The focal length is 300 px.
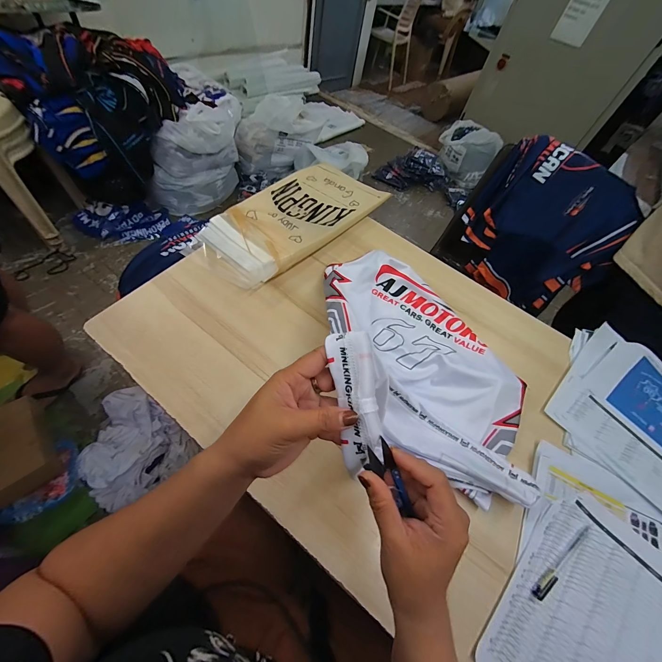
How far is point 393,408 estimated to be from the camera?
43.7 centimetres

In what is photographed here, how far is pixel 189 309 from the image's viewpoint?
1.773 feet

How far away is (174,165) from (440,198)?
5.776 feet

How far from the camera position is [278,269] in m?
0.57

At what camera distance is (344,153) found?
190.6 centimetres

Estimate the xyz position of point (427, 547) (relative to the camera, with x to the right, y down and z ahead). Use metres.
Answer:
(0.070, 0.157, 0.215)

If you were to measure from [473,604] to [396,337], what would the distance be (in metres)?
0.38

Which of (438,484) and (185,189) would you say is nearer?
(438,484)

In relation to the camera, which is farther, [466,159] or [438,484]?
[466,159]

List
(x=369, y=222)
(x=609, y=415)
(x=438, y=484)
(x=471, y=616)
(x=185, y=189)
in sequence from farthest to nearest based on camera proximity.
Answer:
1. (x=185, y=189)
2. (x=369, y=222)
3. (x=609, y=415)
4. (x=471, y=616)
5. (x=438, y=484)

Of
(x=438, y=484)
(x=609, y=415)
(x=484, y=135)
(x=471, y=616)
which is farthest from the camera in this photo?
(x=484, y=135)

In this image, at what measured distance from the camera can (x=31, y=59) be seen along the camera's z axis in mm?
1062

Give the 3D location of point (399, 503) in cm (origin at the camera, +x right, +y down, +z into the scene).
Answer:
(6.0, 15.0, 25.8)

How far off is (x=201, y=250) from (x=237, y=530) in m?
0.51

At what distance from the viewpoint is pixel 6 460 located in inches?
30.45

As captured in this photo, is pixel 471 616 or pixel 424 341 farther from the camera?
pixel 424 341

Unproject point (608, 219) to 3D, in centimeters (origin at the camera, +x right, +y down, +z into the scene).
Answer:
(73.5, -29.5, 78.2)

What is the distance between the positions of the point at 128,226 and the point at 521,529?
1828 mm

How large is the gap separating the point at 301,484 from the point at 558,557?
0.36 m

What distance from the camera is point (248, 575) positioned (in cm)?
43.3

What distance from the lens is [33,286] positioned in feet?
4.08

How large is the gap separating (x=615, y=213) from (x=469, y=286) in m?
0.49

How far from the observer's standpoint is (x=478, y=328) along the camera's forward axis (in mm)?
626
